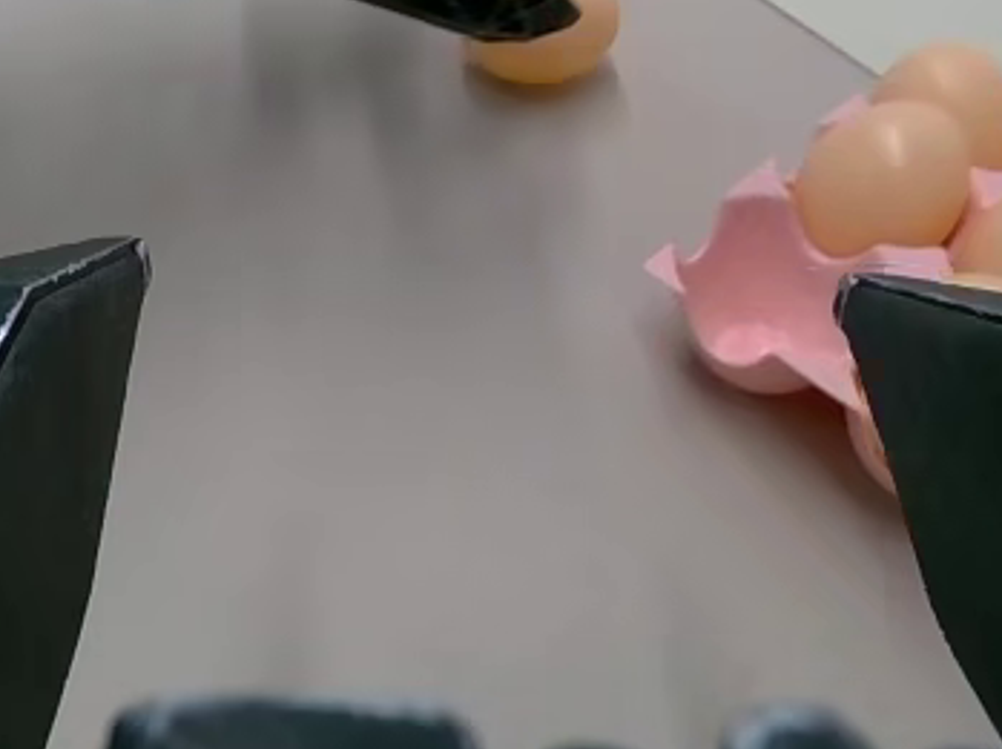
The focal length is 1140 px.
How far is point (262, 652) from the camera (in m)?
0.212
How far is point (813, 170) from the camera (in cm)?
28.6
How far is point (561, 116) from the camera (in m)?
0.346
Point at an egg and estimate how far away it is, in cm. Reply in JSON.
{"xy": [879, 179], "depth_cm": 27.6}
